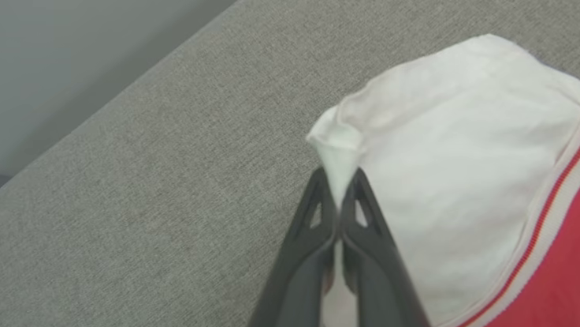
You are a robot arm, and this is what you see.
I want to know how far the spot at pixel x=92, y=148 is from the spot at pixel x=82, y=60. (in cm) Approximately 24.1 centimetres.
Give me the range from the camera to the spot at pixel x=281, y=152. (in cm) Approximately 20.9 centimetres.
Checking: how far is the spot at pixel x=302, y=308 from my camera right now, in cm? Approximately 6.7 centimetres.
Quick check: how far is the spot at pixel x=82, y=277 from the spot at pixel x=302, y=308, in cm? Approximately 19.8 centimetres.
